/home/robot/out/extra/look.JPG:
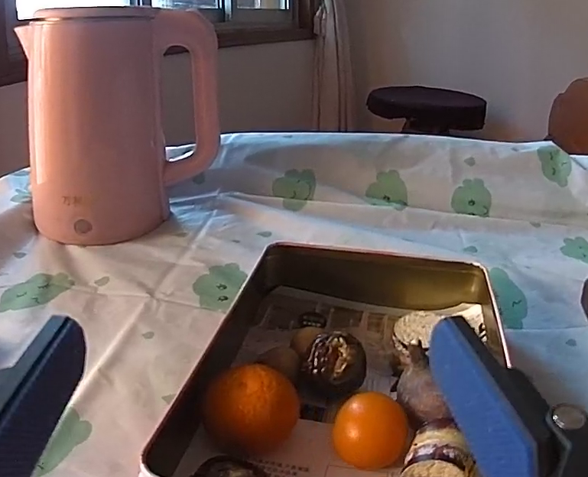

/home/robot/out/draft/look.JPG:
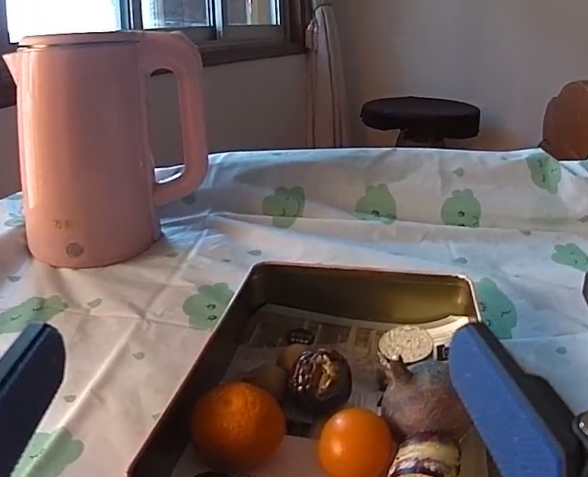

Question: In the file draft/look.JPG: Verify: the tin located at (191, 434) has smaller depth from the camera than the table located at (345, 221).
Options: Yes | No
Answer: Yes

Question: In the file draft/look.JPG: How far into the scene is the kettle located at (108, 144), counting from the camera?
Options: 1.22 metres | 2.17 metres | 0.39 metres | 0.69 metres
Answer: 0.39 metres

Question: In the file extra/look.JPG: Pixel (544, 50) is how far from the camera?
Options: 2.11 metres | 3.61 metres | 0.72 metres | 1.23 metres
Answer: 2.11 metres

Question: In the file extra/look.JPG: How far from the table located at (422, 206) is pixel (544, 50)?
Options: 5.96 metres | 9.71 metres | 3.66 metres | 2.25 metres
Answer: 2.25 metres

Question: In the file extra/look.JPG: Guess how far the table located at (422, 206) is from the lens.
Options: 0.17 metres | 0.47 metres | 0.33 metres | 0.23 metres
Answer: 0.47 metres

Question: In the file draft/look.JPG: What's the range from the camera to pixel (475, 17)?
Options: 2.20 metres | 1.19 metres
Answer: 2.20 metres

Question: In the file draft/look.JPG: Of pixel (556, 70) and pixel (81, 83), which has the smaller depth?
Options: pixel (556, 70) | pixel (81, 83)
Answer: pixel (81, 83)

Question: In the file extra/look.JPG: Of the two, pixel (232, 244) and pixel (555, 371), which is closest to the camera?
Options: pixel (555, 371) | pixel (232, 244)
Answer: pixel (555, 371)

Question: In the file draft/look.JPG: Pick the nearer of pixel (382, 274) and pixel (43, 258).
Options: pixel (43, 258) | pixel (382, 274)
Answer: pixel (382, 274)

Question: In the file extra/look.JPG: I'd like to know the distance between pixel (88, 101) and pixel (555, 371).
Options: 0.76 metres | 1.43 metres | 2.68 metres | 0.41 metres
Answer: 0.41 metres

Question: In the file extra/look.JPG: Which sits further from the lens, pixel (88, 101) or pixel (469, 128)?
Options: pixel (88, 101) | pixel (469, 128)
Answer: pixel (469, 128)

